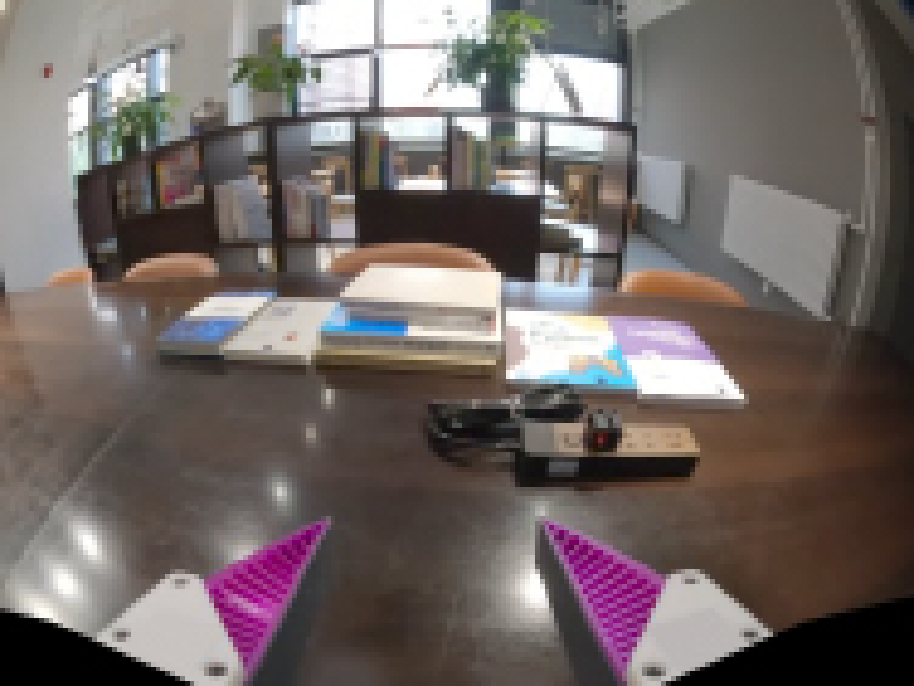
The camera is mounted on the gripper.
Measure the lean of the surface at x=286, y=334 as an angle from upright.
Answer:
Around 88°.
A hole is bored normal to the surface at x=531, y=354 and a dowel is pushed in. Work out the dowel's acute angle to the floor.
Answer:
Around 89°.
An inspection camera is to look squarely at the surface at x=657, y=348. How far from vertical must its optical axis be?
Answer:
Around 1°.
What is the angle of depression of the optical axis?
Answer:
Around 28°.
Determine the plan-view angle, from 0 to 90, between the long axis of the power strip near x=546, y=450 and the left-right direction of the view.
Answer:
Around 2°.
